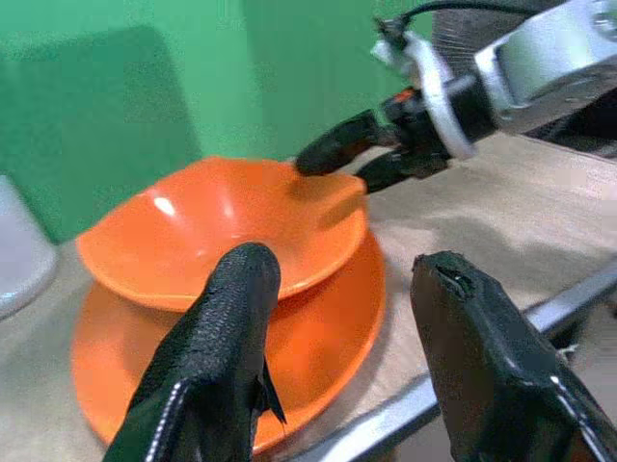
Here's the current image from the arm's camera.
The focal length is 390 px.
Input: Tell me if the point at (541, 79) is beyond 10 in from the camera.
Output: no
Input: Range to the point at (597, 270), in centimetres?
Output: Around 27.2 cm.
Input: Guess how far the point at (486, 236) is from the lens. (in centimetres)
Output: It's roughly 32.4 cm from the lens.
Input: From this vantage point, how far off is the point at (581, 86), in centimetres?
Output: It's roughly 20.2 cm from the lens.
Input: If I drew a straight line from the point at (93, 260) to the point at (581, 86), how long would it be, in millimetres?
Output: 294 mm
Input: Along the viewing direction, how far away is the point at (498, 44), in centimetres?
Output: About 22.0 cm from the camera.
